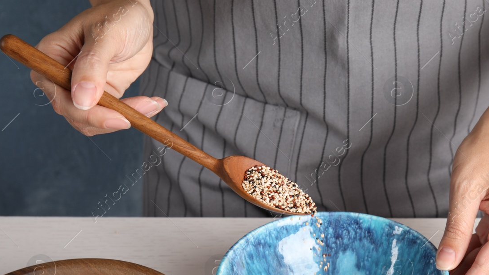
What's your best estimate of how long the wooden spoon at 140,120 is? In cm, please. ~22.0 centimetres.
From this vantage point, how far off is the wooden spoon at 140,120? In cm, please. ~52.6 centimetres.
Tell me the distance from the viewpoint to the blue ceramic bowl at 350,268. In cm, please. ~56.9 centimetres.
